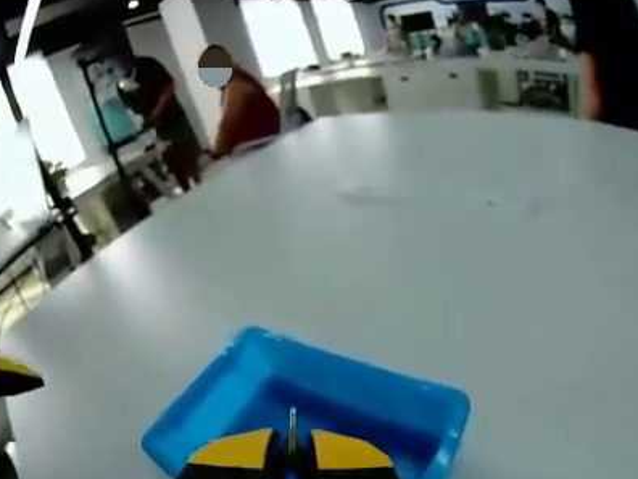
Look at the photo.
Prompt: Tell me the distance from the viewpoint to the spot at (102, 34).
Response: It's roughly 127.1 centimetres from the lens.

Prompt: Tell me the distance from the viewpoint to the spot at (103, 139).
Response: It's roughly 160.2 centimetres from the lens.

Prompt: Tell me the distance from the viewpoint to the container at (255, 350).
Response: It's roughly 24.6 centimetres from the lens.

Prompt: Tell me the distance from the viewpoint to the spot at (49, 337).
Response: It's roughly 39.4 centimetres from the lens.

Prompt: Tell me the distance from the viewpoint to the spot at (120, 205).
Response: It's roughly 245.1 centimetres from the lens.

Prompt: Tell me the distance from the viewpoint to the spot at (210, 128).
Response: It's roughly 403.2 centimetres from the lens.

